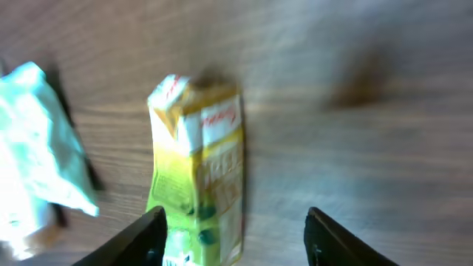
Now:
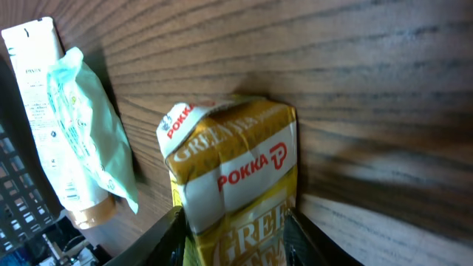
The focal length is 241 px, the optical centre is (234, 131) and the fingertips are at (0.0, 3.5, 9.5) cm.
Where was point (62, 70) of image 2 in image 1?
[15, 86]
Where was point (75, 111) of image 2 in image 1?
[29, 123]
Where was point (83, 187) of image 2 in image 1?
[26, 211]
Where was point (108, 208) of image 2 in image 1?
[53, 234]
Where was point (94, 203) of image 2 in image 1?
[39, 226]
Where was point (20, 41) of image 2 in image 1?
out of view
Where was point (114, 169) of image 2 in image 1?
[70, 174]
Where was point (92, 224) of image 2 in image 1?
[36, 251]
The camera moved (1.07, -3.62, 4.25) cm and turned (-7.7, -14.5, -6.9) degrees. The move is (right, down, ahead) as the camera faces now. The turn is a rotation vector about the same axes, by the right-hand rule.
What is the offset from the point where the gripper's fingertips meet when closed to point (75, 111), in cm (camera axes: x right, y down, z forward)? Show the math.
Match in image 1: (29, 123)
Lens distortion: small
Without the rotation = (29, 123) rotated by (7.7, 14.5, 6.9) degrees = (118, 76)
Parallax in x = 118 - 75 = 43 px
Pixels from centre = 118 - 234 = -116 px
Depth = (focal length × move right - pixels from centre × move ahead) / parallax = (241 × 1.07 - (-116) × 4.25) / 43 = (257.87 - (-493)) / 43 = 750.87 / 43 = 17.5 cm
Right of the camera ≈ -11.7 cm
Down from the camera ≈ -1.5 cm
Offset = (right, down, depth) - fingertips = (-11.7, -1.5, 17.5) - (0.0, 3.5, 9.5) = (-11.7, -5.0, 8.0) cm
Between the fingers? no
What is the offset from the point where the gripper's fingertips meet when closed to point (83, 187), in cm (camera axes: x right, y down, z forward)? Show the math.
Match in image 1: (26, 211)
Lens distortion: small
Without the rotation = (26, 211) rotated by (7.7, 14.5, 6.9) degrees = (114, 149)
Parallax in y = 149 - 187 = -38 px
Pixels from centre = 149 - 131 = 18 px
Depth = (focal length × move down - pixels from centre × move ahead) / parallax = (241 × (-3.62) - 18 × 4.25) / (-38) = (-872.42 - 76.5) / (-38) = -948.92 / (-38) = 25.0 cm
Right of the camera ≈ -15.9 cm
Down from the camera ≈ 5.8 cm
Offset = (right, down, depth) - fingertips = (-15.9, 5.8, 25.0) - (0.0, 3.5, 9.5) = (-15.9, 2.3, 15.5) cm
Between the fingers? no
